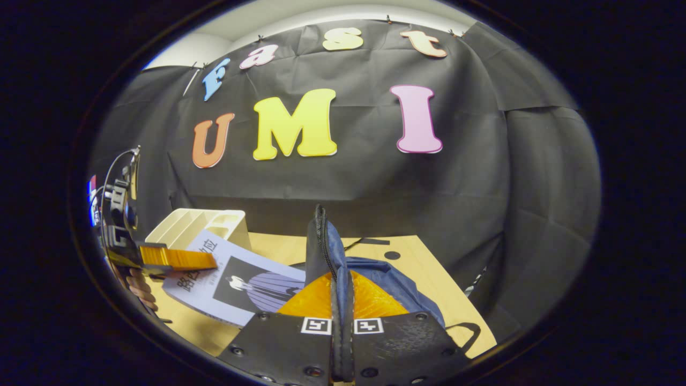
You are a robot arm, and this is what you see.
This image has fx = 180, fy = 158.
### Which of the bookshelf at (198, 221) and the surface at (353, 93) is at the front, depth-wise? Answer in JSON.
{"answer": "bookshelf at (198, 221)"}

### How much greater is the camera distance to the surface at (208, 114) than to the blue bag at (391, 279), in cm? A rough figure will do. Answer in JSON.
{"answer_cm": 19}

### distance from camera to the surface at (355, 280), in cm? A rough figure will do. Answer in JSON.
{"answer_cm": 12}

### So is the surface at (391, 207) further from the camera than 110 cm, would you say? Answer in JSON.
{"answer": false}

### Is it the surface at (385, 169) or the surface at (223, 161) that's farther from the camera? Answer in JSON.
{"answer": "surface at (223, 161)"}

